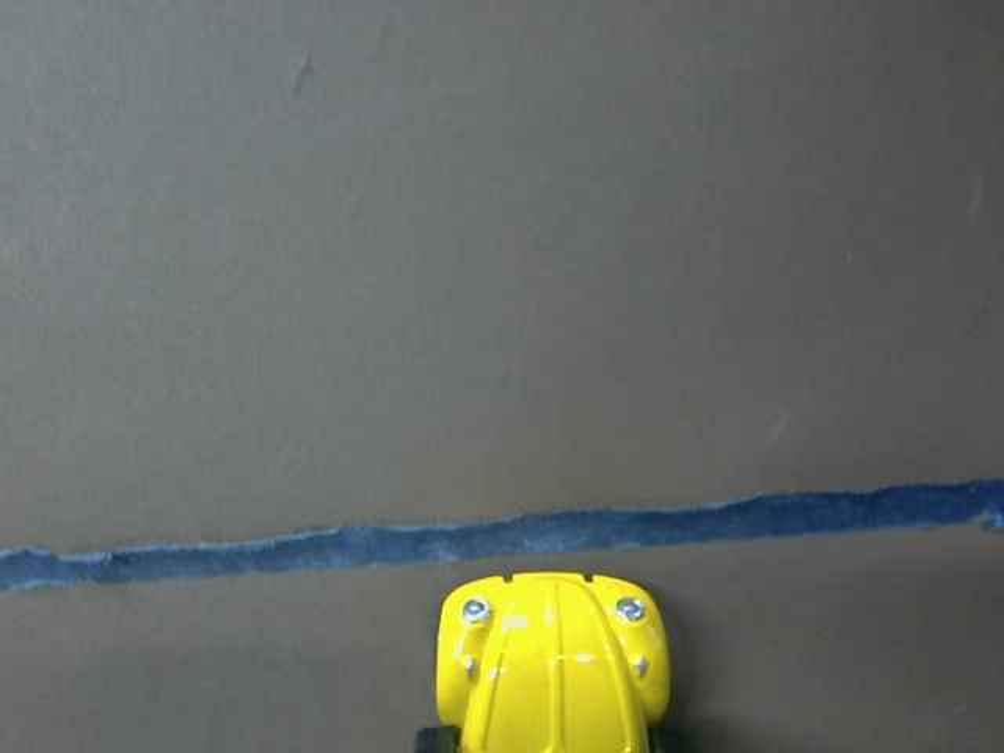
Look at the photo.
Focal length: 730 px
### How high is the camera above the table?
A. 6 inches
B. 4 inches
A

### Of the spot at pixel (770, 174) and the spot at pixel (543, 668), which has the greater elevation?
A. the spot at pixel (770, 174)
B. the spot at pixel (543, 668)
B

